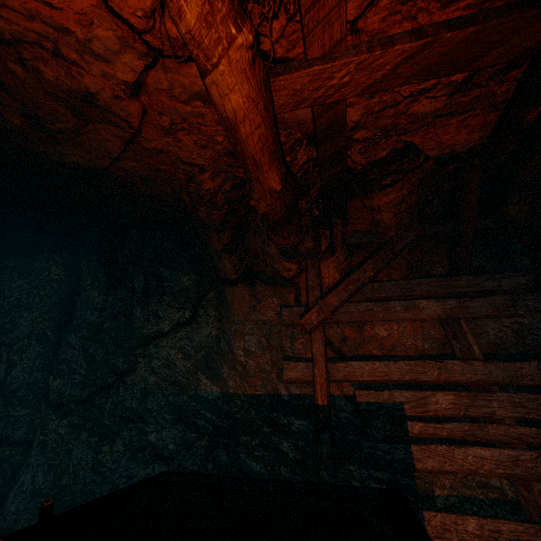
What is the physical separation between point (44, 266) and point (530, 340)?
8.29 meters

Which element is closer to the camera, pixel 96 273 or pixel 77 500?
pixel 77 500

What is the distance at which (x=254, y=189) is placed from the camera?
2551 millimetres

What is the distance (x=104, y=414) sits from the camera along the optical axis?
413 centimetres

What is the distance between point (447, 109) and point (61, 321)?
6.67 metres

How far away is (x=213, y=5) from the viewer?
4.36 ft

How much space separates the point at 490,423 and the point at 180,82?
4.39 metres

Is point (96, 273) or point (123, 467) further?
point (96, 273)

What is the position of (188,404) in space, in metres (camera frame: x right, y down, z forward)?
(-1.23, 2.02, 4.09)

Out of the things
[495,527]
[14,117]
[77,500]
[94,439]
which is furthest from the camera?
[94,439]

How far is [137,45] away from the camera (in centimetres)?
216

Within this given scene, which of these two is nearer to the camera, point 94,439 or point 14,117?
point 14,117

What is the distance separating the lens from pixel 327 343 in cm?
359

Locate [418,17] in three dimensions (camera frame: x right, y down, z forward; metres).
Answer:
(1.06, -1.82, 1.94)

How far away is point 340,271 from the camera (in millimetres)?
3678

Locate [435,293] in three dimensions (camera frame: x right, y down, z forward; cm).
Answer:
(200, 28, 328)

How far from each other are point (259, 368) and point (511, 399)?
2795 millimetres

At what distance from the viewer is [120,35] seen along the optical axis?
82.7 inches

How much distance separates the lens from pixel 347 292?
3203mm

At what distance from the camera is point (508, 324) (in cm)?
335

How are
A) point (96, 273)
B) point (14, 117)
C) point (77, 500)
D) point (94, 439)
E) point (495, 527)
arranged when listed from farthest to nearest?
point (96, 273) > point (94, 439) > point (77, 500) > point (14, 117) > point (495, 527)

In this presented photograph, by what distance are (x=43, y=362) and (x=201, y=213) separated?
3.96m

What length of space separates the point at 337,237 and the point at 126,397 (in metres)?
4.02
